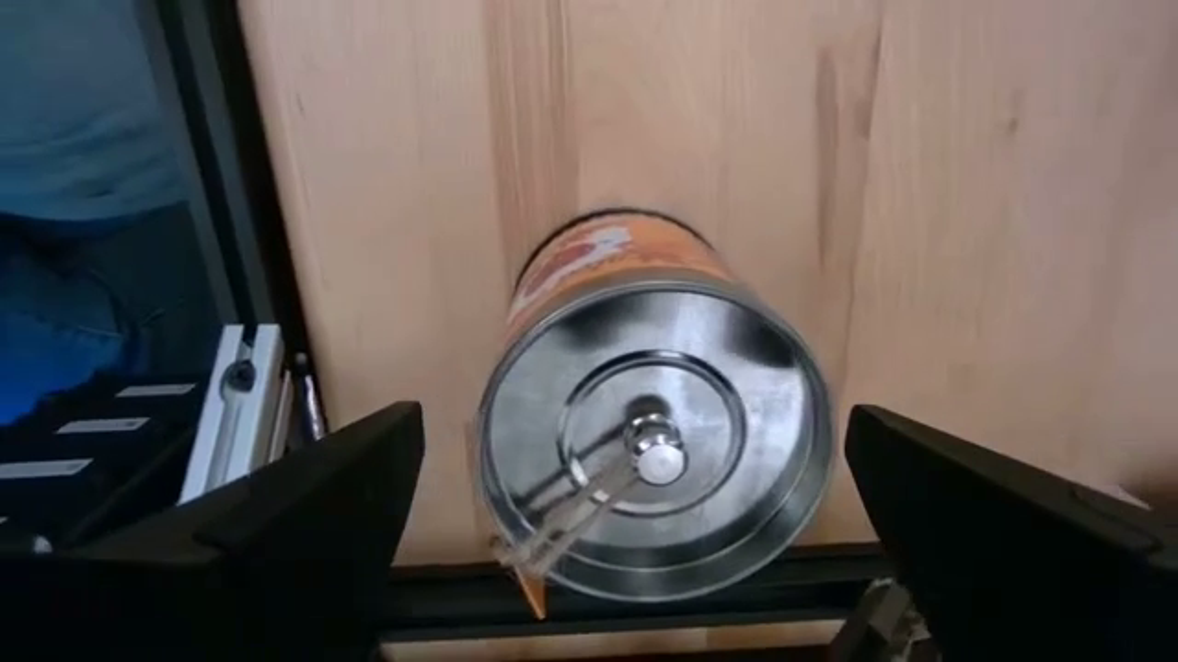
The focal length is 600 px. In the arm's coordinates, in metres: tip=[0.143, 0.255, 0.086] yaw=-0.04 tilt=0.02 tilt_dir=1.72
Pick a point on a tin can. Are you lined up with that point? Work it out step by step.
Tin can: at (656, 376)
Where the gripper would land: (637, 389)
Offset right in the picture ≈ 0.004 m
Offset up in the picture ≈ 0.003 m
Picture right, in the arm's axes = (cos(yaw), sin(yaw)) = (cos(-0.04), sin(-0.04)) = (0.999, -0.040)
Picture up, in the arm's axes = (-sin(yaw), cos(yaw)) = (0.040, 0.999)
Move = offset right * picture right + offset up * picture up = 0.004 * (0.999, -0.040) + 0.003 * (0.040, 0.999) = (0.004, 0.003) m
Goal = tip + move = (0.143, 0.255) + (0.004, 0.003) = (0.147, 0.258) m
Length of the move = sqrt(0.004^2 + 0.003^2) = 0.005 m
Lined up (within 0.02 m)? 0.005 < 0.02, so yes
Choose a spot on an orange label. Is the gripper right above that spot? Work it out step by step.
Orange label: at (619, 241)
Where the gripper would land: (637, 389)
Offset right in the picture ≈ -0.003 m
Offset up in the picture ≈ 0.024 m
Picture right, in the arm's axes = (cos(yaw), sin(yaw)) = (cos(-0.04), sin(-0.04)) = (0.999, -0.040)
Picture up, in the arm's axes = (-sin(yaw), cos(yaw)) = (0.040, 0.999)
Move = offset right * picture right + offset up * picture up = -0.003 * (0.999, -0.040) + 0.024 * (0.040, 0.999) = (-0.002, 0.024) m
Goal = tip + move = (0.143, 0.255) + (-0.002, 0.024) = (0.141, 0.279) m
Length of the move = sqrt((-0.002)^2 + 0.024^2) = 0.024 m
Lined up (within 0.02 m)? 0.024 >= 0.02, so no
